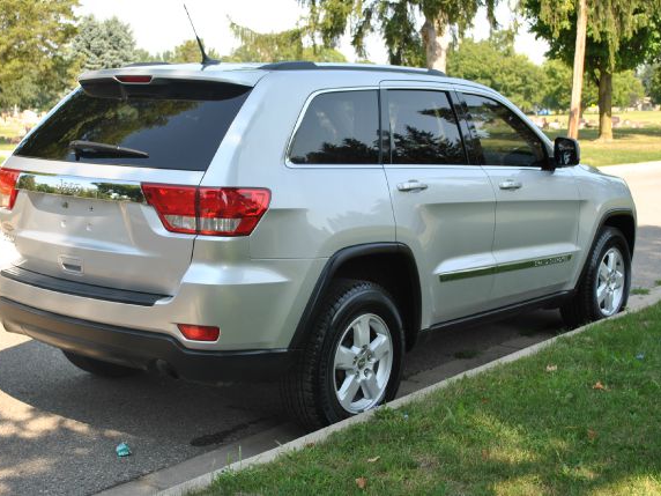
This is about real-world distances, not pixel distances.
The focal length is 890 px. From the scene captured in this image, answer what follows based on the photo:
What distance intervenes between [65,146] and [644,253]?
25.8 ft

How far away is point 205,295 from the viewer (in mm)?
3874

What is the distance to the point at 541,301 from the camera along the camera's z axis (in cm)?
616

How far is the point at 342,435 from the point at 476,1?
75.2 ft

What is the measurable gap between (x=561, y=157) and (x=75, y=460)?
3.75 meters

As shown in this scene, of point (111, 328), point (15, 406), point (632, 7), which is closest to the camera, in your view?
point (111, 328)

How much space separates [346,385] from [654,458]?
58.5 inches

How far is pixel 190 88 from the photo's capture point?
14.2ft

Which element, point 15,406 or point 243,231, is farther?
point 15,406

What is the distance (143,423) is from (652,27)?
44.9 metres

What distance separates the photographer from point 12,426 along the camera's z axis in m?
4.70

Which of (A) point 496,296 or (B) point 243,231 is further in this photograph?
(A) point 496,296

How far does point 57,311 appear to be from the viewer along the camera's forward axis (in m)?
4.33

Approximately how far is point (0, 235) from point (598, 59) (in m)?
45.3

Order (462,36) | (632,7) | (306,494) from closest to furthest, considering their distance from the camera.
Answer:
(306,494), (462,36), (632,7)

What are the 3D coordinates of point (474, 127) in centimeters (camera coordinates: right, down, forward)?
(90, -75, 556)

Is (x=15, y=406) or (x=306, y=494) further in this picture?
(x=15, y=406)

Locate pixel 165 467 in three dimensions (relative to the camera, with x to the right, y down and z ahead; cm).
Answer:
(-78, 104, 421)

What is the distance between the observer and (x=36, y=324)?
175 inches

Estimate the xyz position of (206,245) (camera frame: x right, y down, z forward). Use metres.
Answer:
(-0.54, -0.01, 3.87)

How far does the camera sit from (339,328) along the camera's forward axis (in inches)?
171

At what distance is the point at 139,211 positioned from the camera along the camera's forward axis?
13.2 feet

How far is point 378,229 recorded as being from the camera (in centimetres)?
453
